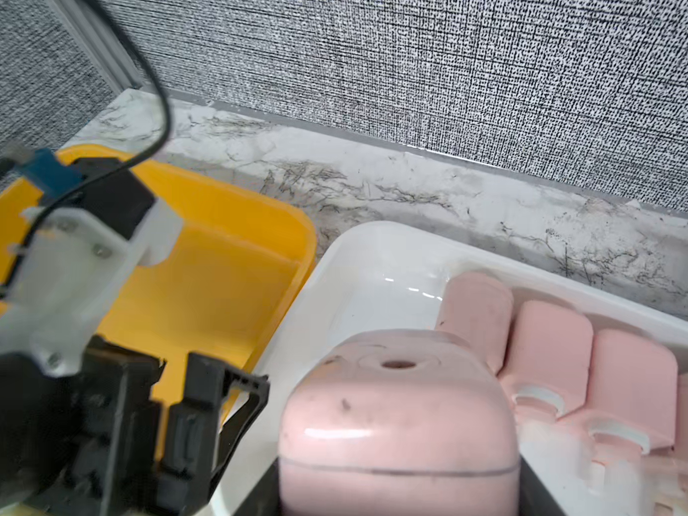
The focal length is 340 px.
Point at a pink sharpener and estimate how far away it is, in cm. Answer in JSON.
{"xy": [381, 515], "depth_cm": 6.4}
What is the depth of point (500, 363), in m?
0.245
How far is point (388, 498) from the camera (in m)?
0.064
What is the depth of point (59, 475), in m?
0.139
